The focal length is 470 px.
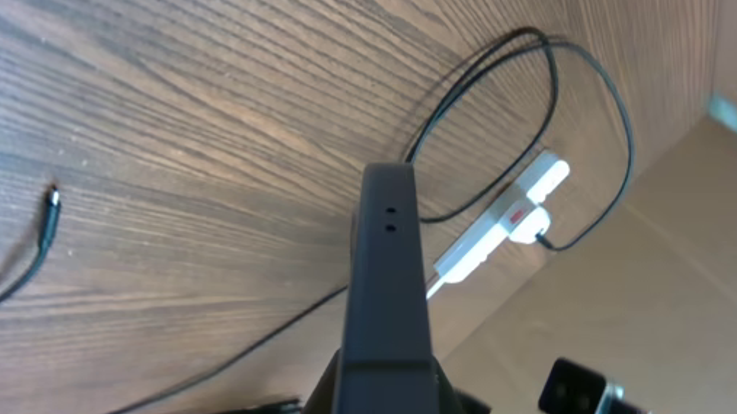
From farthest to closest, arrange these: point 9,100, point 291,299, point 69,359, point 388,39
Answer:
point 291,299 > point 69,359 > point 388,39 > point 9,100

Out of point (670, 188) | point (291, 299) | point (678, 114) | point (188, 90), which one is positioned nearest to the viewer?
point (188, 90)

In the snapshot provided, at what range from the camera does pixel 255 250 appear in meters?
0.389

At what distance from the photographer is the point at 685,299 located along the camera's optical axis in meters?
0.760

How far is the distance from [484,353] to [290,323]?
56.1 cm

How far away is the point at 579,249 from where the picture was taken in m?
0.877

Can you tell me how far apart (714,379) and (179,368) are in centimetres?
78.4

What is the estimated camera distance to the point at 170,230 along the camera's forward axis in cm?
32.4

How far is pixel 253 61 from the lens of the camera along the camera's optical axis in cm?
26.8

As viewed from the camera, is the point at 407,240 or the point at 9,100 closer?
the point at 407,240

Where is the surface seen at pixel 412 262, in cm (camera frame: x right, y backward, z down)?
(0.9, -9.1, 1.1)

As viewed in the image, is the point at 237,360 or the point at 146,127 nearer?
the point at 146,127

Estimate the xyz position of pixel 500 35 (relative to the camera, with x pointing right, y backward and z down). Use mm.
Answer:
(104, -363, -134)

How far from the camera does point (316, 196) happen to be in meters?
0.382

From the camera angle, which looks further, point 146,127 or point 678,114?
point 678,114

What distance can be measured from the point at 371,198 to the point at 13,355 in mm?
339

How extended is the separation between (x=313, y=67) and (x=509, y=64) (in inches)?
7.44

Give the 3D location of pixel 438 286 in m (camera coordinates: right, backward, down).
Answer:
(0.096, -0.639, 0.109)

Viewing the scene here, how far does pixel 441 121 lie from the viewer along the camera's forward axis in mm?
401

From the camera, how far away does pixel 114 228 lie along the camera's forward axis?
29.8 cm

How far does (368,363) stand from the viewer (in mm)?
72

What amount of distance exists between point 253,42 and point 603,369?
0.820m

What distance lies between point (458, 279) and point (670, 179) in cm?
48.4
